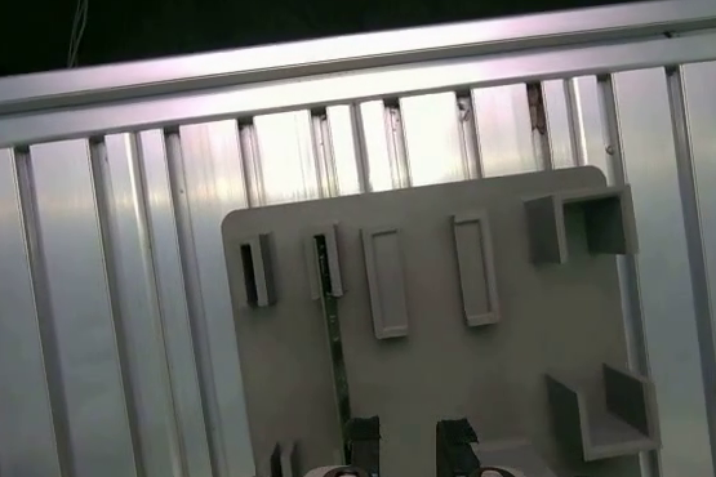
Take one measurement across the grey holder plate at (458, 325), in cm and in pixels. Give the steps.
Physical size: about 20.6 cm
Edge pixels: (245, 389), (625, 341)
Size in pixels = sqrt((625 - 245)^2 + (389 - 341)^2) = 383 px
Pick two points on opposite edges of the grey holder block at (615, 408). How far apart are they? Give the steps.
Physical size: about 5.1 cm
Edge pixels: (553, 419), (656, 402)
Size in pixels = sqrt((656 - 553)^2 + (419 - 402)^2) = 104 px
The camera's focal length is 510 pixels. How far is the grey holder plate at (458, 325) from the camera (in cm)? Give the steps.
Distance from the camera = focal length * physical size / size in pixels = 510 * 20.6 / 383 = 27.4 cm
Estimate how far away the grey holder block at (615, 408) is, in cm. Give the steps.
Distance from the camera = focal length * physical size / size in pixels = 510 * 5.1 / 104 = 25.0 cm
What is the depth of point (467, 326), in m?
0.272
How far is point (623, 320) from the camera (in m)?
0.283
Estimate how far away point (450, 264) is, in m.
0.271
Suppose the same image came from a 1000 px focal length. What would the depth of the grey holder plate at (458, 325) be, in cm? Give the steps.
Distance from the camera = focal length * physical size / size in pixels = 1000 * 20.6 / 383 = 53.8 cm
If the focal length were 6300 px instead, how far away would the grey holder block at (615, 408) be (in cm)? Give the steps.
Distance from the camera = focal length * physical size / size in pixels = 6300 * 5.1 / 104 = 308.9 cm
